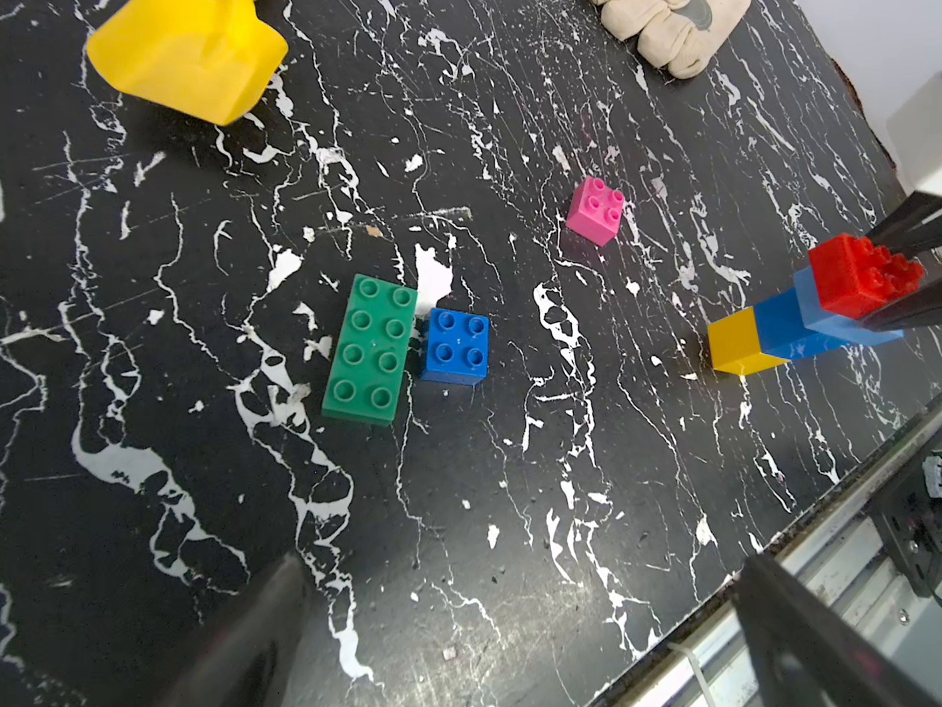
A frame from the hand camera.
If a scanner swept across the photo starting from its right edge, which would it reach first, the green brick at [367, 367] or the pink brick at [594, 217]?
the pink brick
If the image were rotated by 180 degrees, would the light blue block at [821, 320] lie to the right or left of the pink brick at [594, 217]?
left
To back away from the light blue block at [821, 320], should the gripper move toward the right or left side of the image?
left
